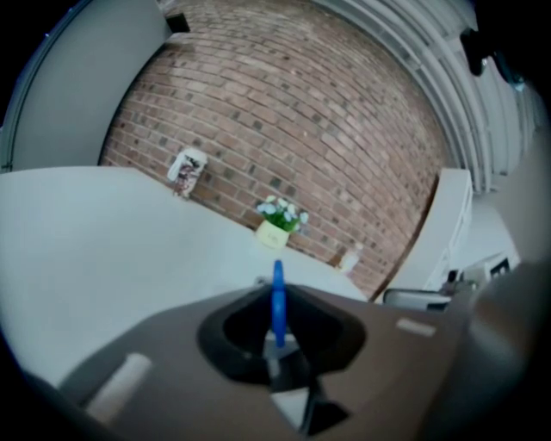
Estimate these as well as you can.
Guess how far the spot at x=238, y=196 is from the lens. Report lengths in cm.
52.3 centimeters
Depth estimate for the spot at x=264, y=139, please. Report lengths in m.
0.475 meters
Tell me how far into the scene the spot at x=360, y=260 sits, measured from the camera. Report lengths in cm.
71.5 centimeters
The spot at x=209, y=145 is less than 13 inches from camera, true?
no
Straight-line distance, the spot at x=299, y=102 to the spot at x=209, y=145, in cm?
42.5 centimeters
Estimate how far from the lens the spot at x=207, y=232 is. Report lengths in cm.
34.3 centimeters
